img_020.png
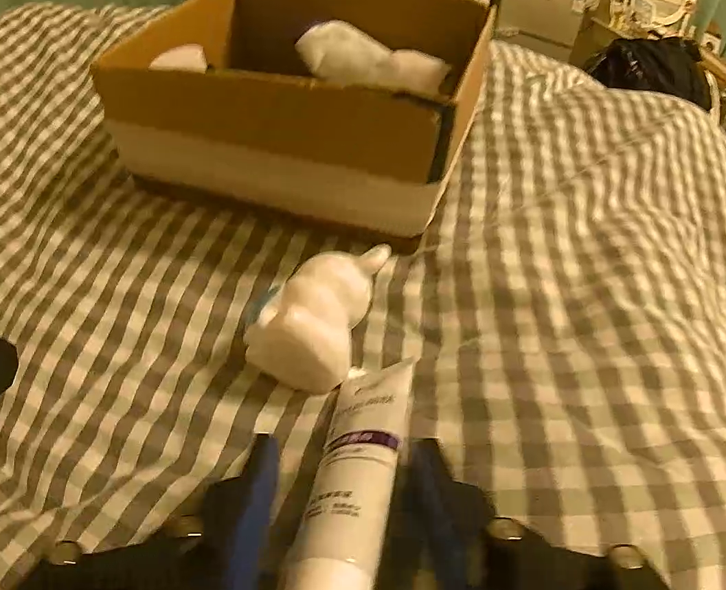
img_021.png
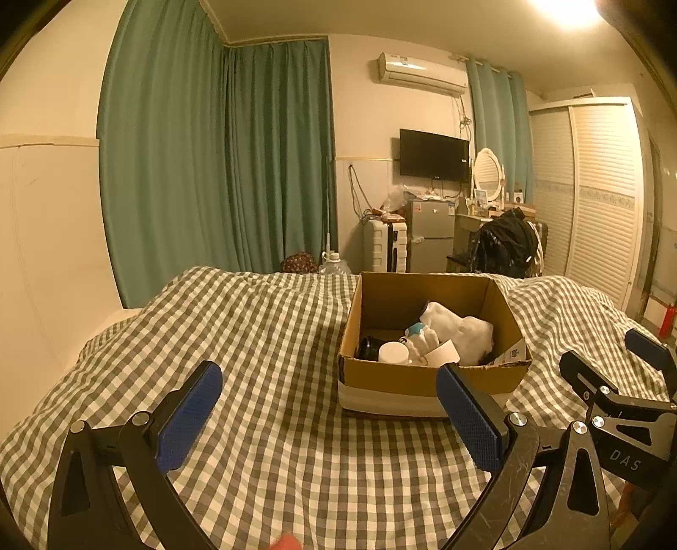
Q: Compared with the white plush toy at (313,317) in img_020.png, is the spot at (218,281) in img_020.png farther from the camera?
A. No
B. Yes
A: B
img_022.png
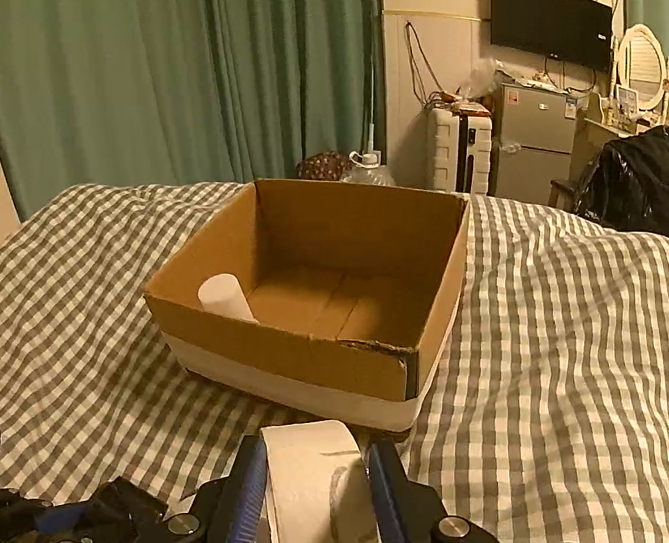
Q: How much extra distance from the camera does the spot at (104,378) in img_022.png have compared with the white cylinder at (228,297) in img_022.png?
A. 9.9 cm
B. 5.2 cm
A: B
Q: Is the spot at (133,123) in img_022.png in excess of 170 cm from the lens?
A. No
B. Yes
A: A
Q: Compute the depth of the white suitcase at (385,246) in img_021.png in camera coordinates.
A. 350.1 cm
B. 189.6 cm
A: B
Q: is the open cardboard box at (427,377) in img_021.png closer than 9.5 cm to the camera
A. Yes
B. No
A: B
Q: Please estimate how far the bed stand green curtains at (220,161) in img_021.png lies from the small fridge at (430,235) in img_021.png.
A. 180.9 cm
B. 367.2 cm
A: A
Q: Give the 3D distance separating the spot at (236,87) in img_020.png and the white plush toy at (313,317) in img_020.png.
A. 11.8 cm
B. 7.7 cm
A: A
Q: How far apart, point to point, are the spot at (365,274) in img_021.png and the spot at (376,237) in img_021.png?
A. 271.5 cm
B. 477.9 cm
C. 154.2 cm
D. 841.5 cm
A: C
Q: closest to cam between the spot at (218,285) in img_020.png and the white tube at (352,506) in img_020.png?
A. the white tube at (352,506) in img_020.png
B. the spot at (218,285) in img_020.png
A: A
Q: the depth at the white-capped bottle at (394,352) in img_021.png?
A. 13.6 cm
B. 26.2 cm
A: B
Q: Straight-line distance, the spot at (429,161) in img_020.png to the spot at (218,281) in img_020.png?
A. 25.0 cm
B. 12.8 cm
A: B
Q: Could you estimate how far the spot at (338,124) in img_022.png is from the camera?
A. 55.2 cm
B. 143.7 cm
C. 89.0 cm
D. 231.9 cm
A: D
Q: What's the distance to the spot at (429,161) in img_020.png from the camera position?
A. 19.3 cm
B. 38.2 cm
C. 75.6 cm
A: A
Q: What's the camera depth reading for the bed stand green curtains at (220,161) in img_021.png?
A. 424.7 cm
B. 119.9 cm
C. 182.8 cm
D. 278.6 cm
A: C
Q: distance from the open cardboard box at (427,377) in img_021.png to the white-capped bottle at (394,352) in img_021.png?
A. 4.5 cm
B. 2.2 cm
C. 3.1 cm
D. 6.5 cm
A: A
